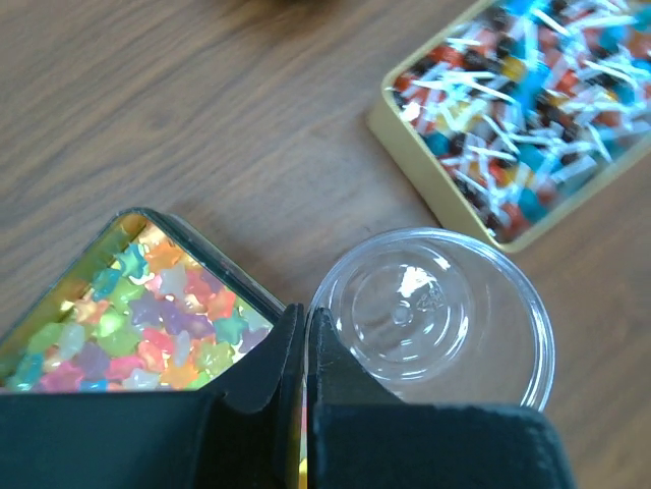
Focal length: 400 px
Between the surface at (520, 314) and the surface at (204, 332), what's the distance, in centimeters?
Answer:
About 17.2 cm
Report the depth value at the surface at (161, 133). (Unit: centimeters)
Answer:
About 24.3 cm
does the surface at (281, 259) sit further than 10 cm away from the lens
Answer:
Yes
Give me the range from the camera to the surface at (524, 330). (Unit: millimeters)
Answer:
About 156 mm
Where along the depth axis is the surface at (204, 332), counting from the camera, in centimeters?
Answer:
About 23.6 cm
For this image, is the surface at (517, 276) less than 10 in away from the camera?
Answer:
Yes
